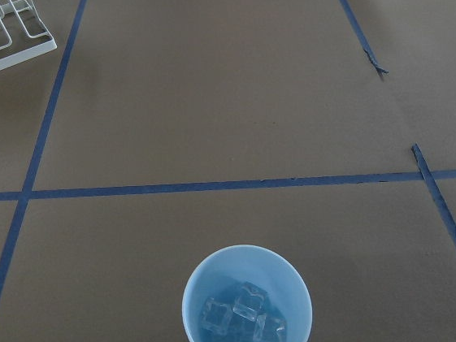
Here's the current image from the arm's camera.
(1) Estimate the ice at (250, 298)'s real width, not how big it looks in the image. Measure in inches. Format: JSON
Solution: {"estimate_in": 0.8}
